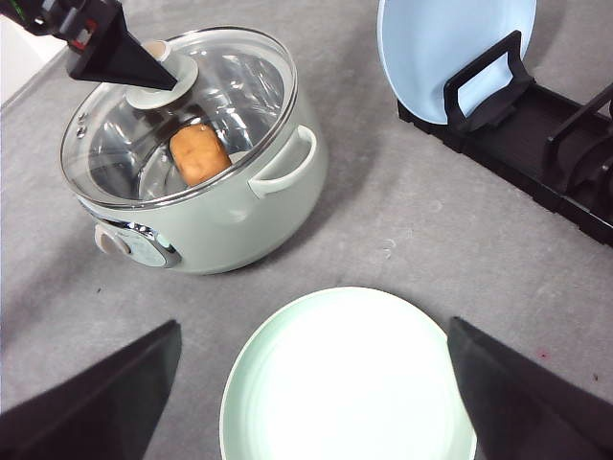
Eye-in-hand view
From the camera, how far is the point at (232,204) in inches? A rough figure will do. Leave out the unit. 14
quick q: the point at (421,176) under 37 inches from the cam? Yes.
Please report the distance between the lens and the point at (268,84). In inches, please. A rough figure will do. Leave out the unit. 18
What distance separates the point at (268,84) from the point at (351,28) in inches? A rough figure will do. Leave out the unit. 11
